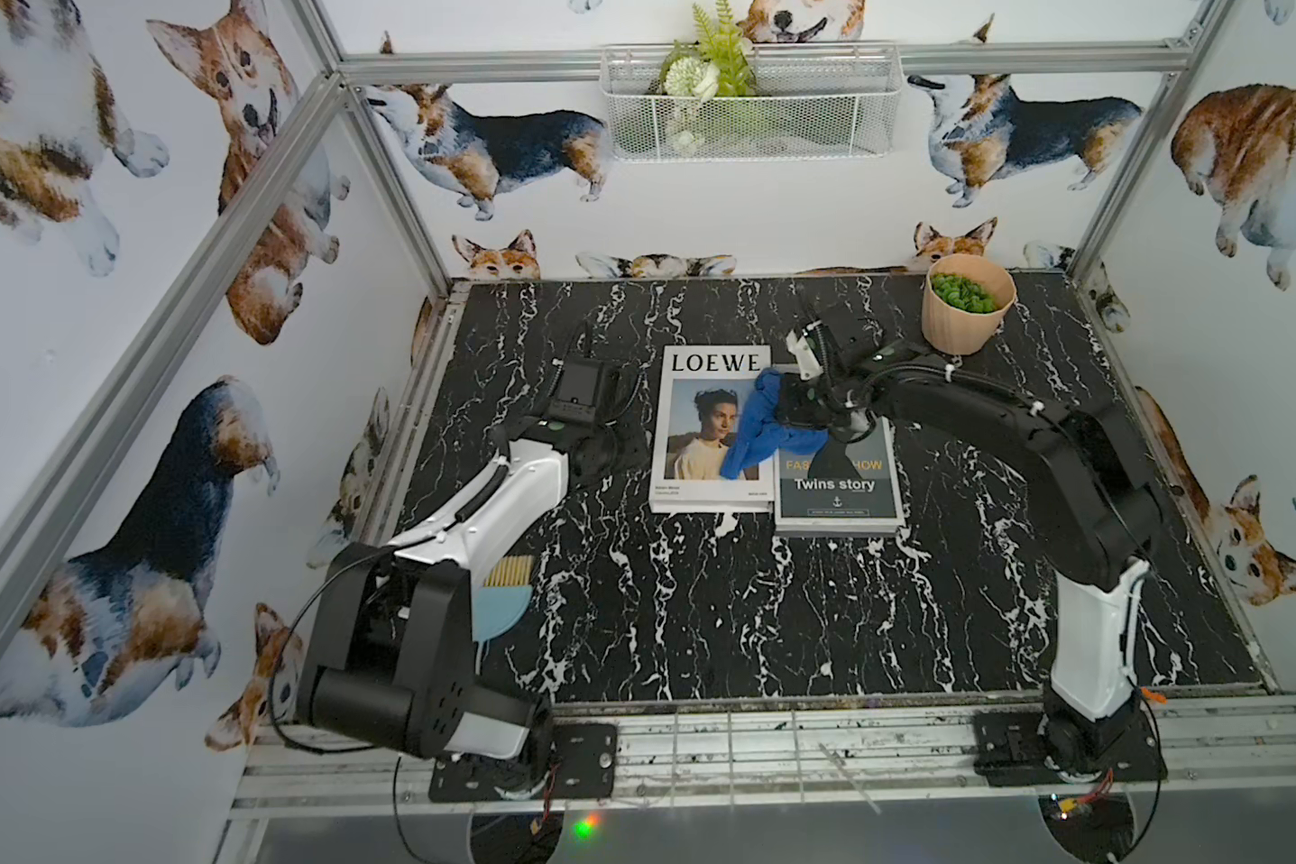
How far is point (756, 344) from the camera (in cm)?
114.8
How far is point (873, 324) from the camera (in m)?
1.17
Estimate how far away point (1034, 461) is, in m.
0.52
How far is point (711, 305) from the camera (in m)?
1.21
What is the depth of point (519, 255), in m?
1.24
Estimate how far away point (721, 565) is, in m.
0.90
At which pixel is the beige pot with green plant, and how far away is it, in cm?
(967, 298), 105.3 cm
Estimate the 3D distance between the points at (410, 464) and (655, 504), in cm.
38.8
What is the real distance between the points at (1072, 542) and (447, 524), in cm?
47.7
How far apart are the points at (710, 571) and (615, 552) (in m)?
0.13
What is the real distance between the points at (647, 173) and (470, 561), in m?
0.77
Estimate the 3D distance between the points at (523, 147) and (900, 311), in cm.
69.0
